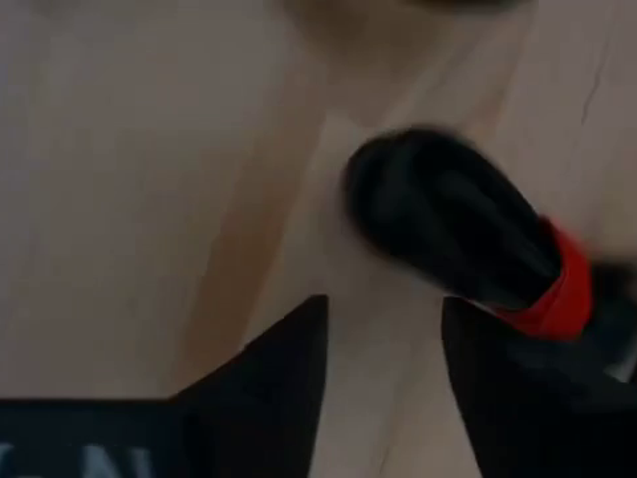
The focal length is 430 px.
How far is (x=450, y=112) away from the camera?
119 millimetres

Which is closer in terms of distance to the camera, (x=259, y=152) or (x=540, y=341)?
(x=540, y=341)

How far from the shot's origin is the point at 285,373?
0.066 meters

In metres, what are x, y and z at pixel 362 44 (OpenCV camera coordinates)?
(0.012, -0.050, 0.110)

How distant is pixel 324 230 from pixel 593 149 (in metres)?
0.095

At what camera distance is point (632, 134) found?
5.43 inches

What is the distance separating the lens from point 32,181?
95 mm

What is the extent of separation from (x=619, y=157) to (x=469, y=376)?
10.5cm

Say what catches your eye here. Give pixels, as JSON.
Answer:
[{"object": "red tie", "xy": [558, 287]}]

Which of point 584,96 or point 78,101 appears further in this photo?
point 584,96

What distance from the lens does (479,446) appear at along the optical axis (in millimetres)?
81

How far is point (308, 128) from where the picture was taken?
10.9cm

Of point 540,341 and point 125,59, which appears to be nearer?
point 540,341

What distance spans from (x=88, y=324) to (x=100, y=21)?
67 millimetres

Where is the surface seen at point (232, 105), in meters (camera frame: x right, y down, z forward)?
(-0.020, -0.032, 0.104)

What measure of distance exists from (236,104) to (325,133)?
23mm

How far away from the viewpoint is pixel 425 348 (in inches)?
4.95

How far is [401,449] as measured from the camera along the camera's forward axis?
12.8cm
